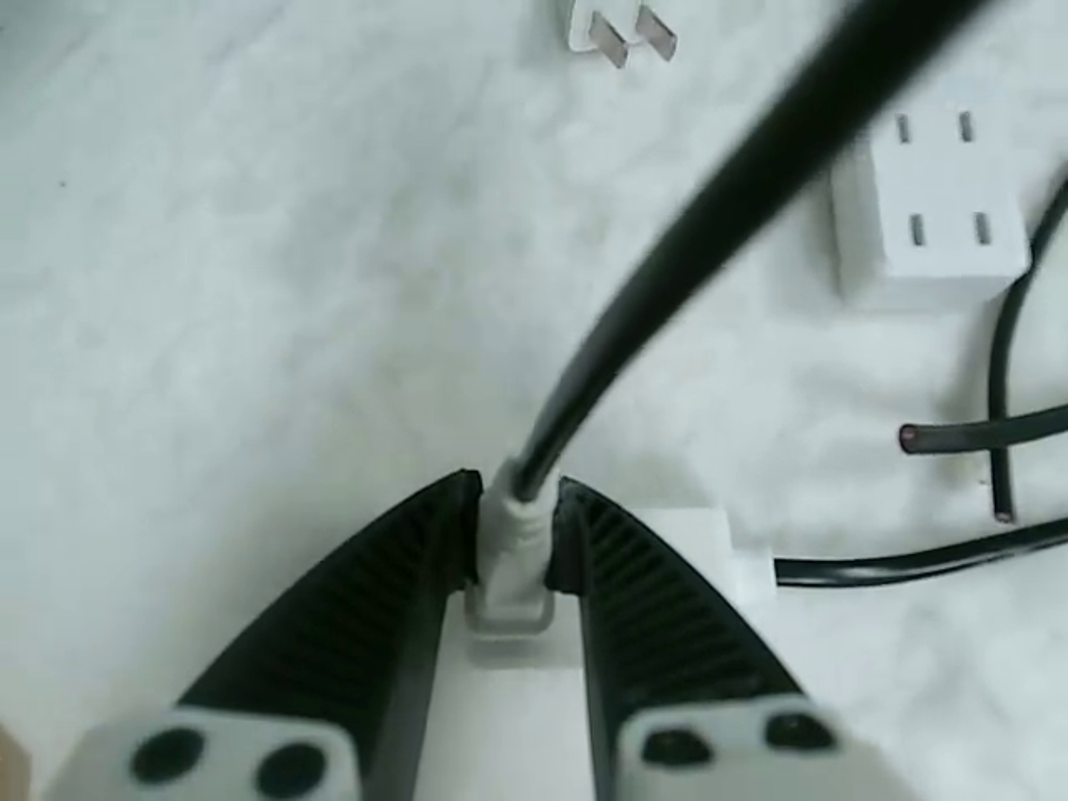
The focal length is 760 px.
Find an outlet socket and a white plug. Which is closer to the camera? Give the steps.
Outlet socket: at (693, 534), depth ≈ 14.8 cm
White plug: at (503, 569), depth ≈ 12.7 cm
Compare the depths: 12.7 < 14.8
Closer: white plug
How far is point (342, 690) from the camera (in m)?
0.084
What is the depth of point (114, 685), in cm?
16.1
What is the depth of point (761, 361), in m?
0.162
